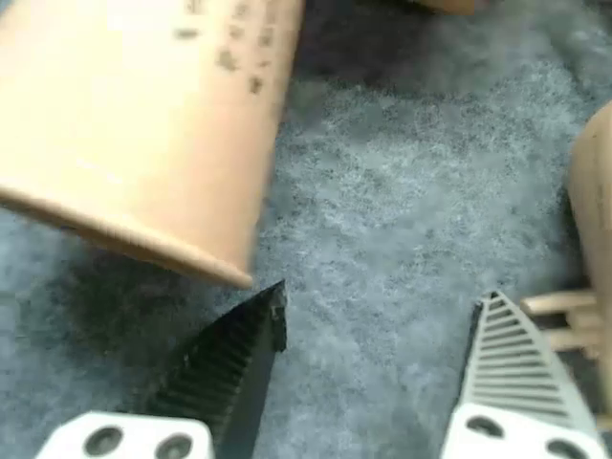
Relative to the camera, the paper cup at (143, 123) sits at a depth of 7.2 cm.
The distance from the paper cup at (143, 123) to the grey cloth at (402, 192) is 9.2 cm.
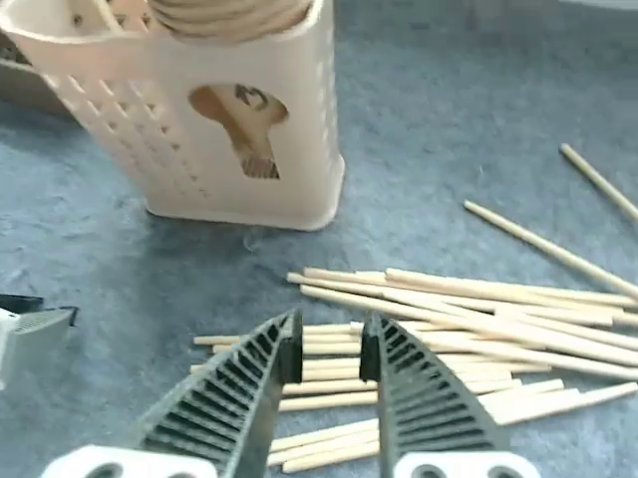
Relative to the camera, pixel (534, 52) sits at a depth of 37.8 cm.
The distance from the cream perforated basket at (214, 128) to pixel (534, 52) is 29.3 cm.
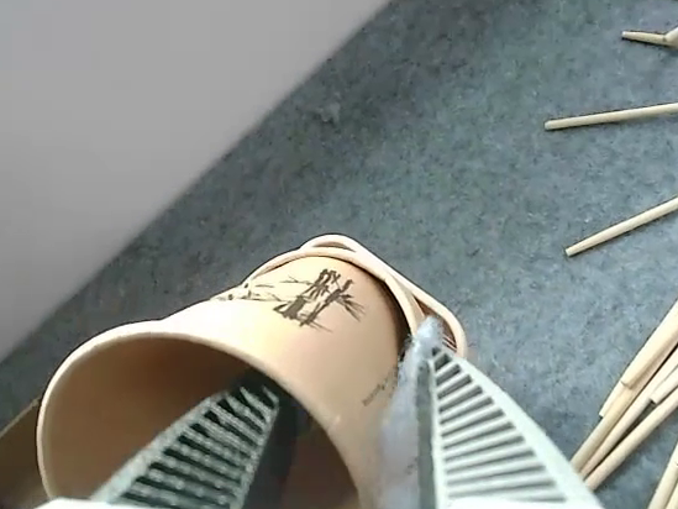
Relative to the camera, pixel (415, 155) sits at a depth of 39.7 cm.
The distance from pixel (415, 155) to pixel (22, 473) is 36.8 cm.
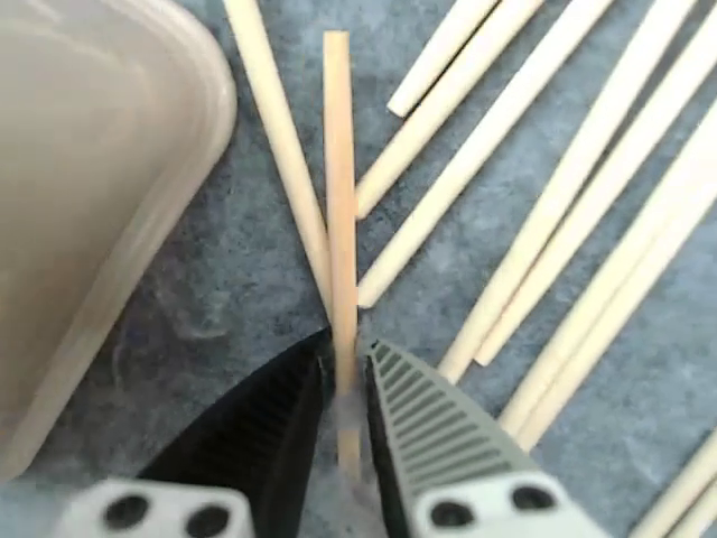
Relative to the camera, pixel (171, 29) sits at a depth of 9.6 cm.
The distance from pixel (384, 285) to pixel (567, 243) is 4.0 cm.
